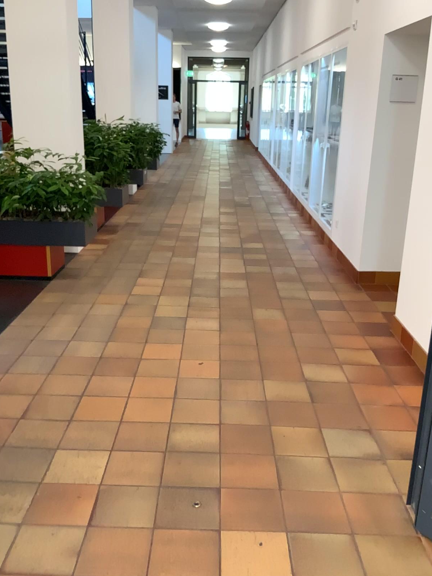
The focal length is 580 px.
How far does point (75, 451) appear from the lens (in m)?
2.67

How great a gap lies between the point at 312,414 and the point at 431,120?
76.8 inches

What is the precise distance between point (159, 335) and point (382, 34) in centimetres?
288

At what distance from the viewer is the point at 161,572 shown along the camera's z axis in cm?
201

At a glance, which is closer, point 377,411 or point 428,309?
point 377,411

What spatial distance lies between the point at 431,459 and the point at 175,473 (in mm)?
1067

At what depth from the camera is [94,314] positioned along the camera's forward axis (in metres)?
4.38

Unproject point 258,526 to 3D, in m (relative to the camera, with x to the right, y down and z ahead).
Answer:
(0.16, 0.92, 2.24)

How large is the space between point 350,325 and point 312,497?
205 cm

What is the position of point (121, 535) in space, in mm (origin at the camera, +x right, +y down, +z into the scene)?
(-355, 926, 2176)

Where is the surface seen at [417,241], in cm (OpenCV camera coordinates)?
(130, -30, 372)

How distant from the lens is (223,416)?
3013 millimetres

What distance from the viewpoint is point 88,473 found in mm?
2525

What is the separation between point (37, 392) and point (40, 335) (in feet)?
2.75

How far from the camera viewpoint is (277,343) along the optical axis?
394cm

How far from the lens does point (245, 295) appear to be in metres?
4.87

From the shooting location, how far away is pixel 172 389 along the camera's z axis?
10.8ft

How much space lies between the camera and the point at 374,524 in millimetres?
2282

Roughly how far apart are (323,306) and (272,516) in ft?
8.42
